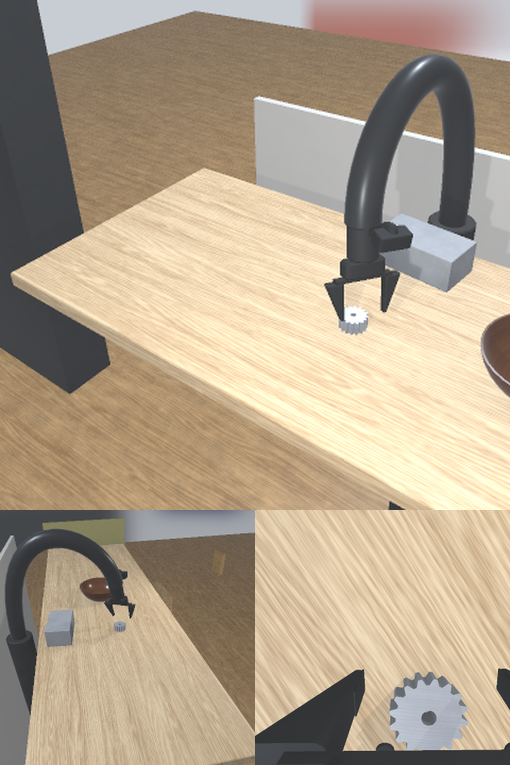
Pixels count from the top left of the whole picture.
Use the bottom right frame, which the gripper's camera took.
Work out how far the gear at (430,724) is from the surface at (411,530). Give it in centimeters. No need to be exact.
12 cm
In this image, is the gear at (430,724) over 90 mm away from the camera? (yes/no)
Yes
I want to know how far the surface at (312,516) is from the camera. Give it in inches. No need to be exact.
7 in
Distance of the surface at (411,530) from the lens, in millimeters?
172 mm
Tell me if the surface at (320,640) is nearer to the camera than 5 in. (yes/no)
No
